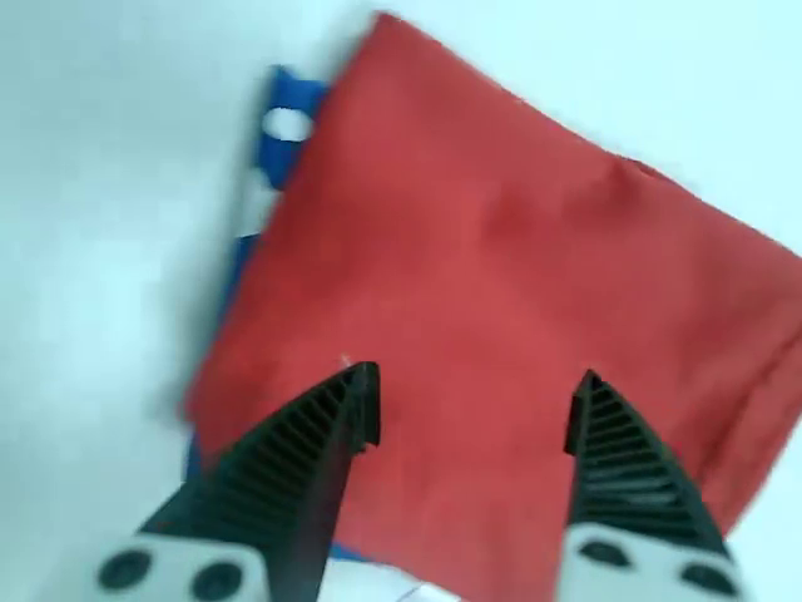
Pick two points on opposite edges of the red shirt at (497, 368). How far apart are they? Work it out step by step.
Actual size: about 16.4 cm
Edge pixels: (384, 561), (622, 158)
Size in the image = sqrt((622 - 384)^2 + (561 - 158)^2) = 468 px
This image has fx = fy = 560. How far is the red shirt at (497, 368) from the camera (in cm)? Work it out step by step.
Depth = focal length * actual size / size in the image = 560 * 16.4 / 468 = 19.6 cm
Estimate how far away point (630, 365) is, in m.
0.213
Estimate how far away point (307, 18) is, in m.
0.181
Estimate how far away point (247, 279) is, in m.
0.177
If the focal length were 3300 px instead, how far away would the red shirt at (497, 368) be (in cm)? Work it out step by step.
Depth = focal length * actual size / size in the image = 3300 * 16.4 / 468 = 115.6 cm
